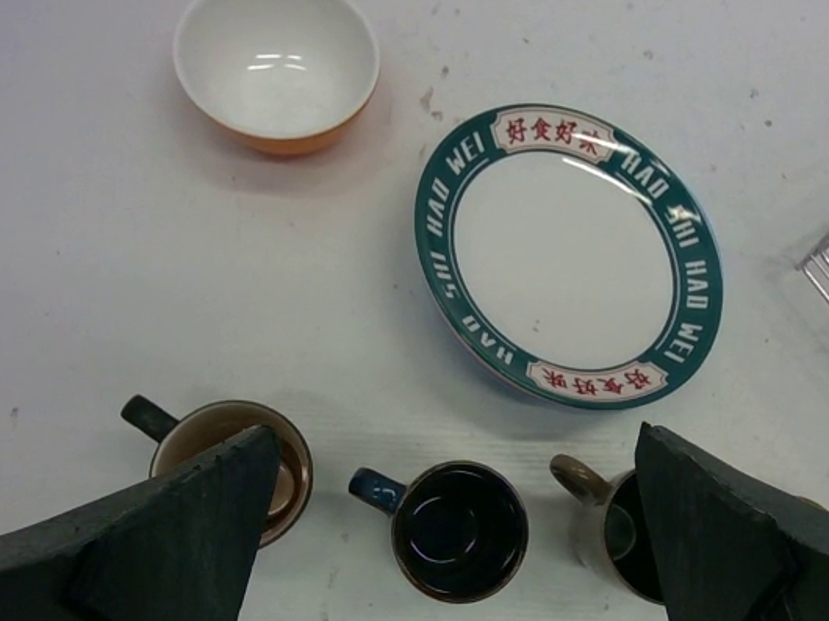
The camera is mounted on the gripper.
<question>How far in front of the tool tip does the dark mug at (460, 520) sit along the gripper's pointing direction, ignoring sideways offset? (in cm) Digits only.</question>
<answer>8.7</answer>
